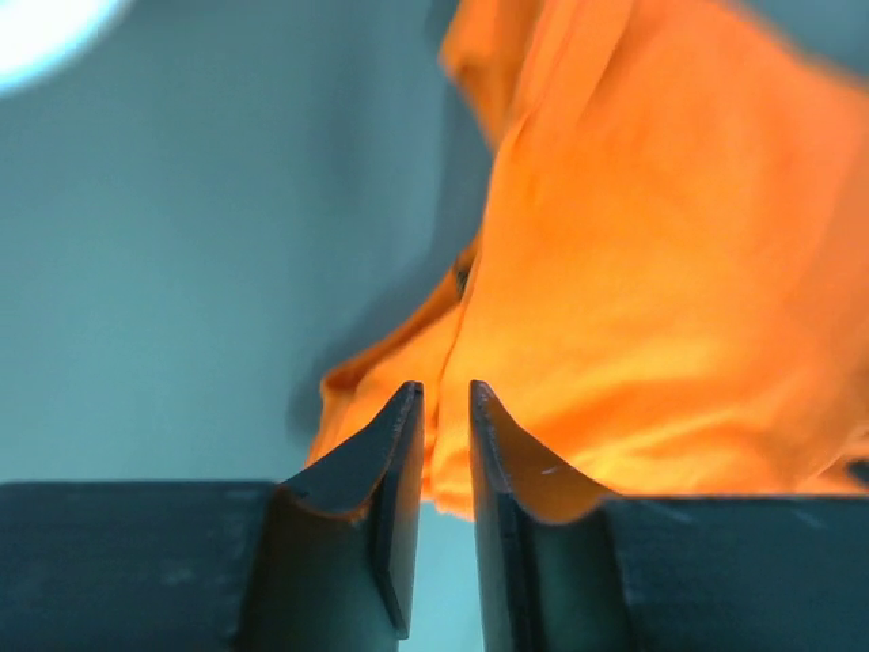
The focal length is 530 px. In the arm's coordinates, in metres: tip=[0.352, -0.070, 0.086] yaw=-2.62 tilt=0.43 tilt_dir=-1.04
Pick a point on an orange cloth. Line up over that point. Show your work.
Orange cloth: pixel (661, 311)
Where the gripper would land: (446, 320)
Gap right in the image ≈ 0.082 m
Gap up in the image ≈ -0.001 m
Image right, in the arm's axes = (cos(yaw), sin(yaw)) = (cos(-2.62), sin(-2.62)) = (-0.867, -0.498)
Image up, in the arm's axes = (-sin(yaw), cos(yaw)) = (0.498, -0.867)
Move = gap right * image right + gap up * image up = 0.082 * (-0.867, -0.498) + (-0.001) * (0.498, -0.867) = (-0.072, -0.040) m
Target = tip + move = (0.352, -0.070) + (-0.072, -0.040) = (0.280, -0.110) m
Length of the move = sqrt((-0.072)^2 + (-0.040)^2) = 0.082 m
Lined up before the move (within 0.02 m)? 0.082 >= 0.02, so no
